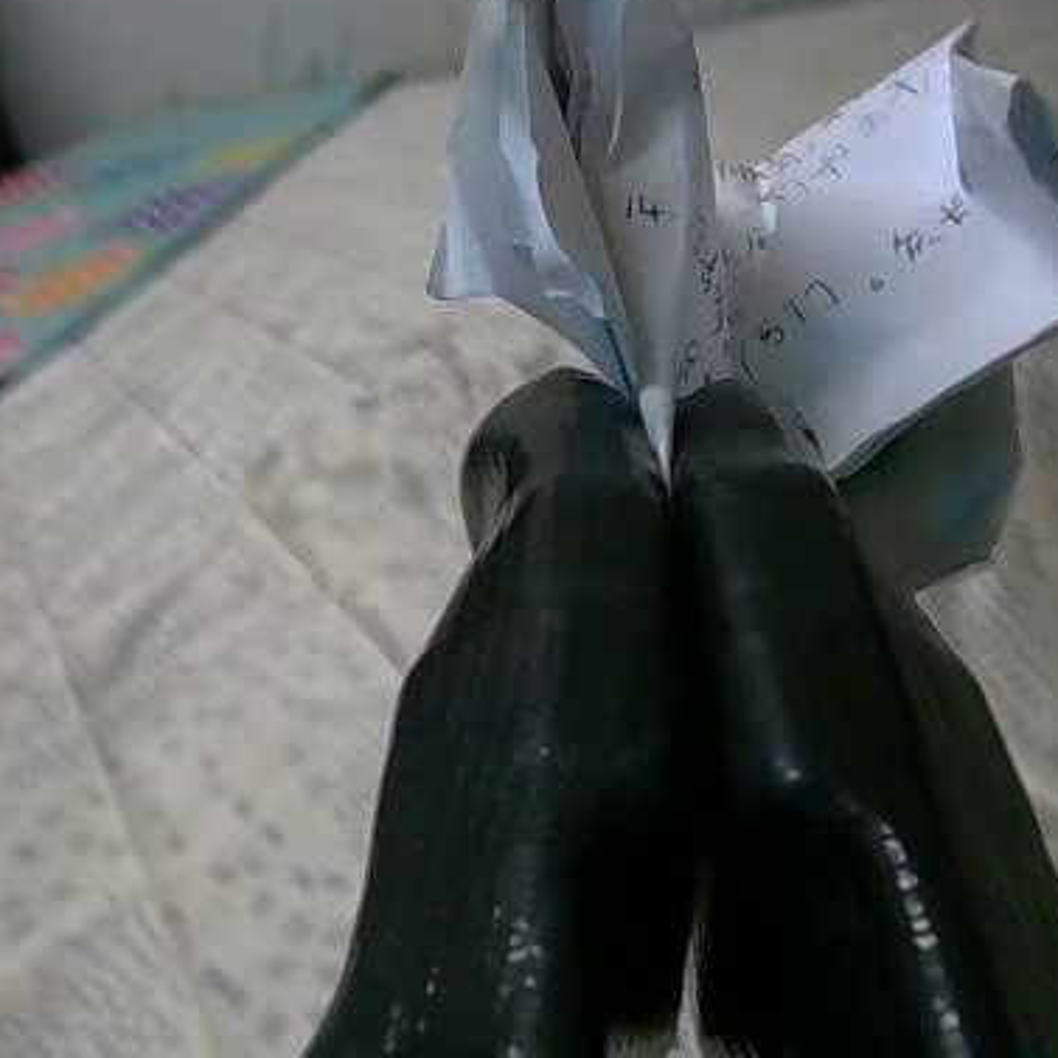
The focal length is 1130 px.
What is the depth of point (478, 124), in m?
0.105
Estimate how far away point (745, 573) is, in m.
0.069
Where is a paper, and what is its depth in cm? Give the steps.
Position in the image: (860, 270)
Opposite edges: (466, 59), (1015, 355)
Size in the image = sqrt((1015 - 466)^2 + (355 - 59)^2) = 624 px
True size ≈ 6.1 cm
Depth = focal length * true size / size in the image = 1130 * 6.1 / 624 = 11.0 cm
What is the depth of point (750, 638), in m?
0.065
